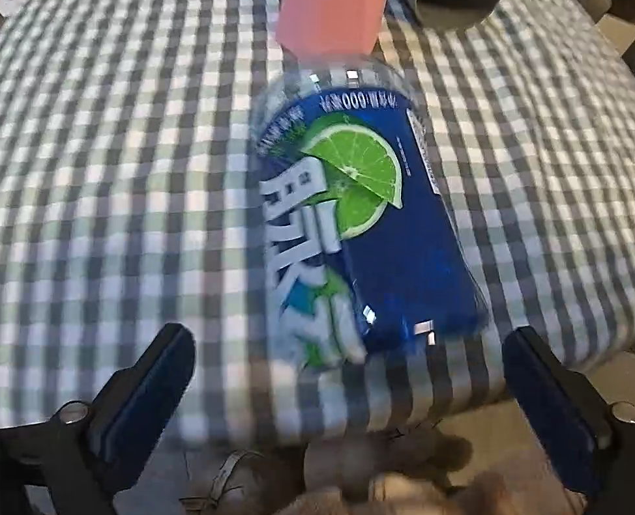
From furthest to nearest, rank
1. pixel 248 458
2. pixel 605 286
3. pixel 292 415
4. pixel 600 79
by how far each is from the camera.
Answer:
1. pixel 248 458
2. pixel 600 79
3. pixel 605 286
4. pixel 292 415

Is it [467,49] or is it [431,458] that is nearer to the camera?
[467,49]

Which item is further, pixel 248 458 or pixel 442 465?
pixel 248 458

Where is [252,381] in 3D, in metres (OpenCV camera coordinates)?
(-0.026, 0.050, 0.153)

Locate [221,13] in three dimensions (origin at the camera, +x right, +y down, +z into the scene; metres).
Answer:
(-0.068, -0.163, 0.231)

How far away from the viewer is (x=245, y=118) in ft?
0.655

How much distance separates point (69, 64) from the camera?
0.661 feet

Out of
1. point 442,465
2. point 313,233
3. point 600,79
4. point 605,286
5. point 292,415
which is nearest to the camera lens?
point 313,233

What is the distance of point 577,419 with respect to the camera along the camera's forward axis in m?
0.066

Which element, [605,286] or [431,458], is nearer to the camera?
[605,286]

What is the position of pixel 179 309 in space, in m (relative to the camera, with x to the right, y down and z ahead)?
(-0.057, 0.022, 0.160)

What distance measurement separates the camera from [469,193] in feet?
0.651

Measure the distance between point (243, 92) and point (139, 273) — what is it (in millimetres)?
112

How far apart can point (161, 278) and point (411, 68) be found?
19.1 cm

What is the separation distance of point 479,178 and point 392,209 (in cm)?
11.4

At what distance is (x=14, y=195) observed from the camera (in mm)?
166

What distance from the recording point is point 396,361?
162mm

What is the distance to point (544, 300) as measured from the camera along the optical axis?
17.8 centimetres

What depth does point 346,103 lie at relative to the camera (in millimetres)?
126

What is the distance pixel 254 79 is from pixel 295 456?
1.409 feet

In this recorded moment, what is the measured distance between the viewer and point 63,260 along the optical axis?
15.9 cm

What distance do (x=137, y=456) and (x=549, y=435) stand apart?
9.4cm

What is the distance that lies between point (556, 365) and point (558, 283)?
0.119m
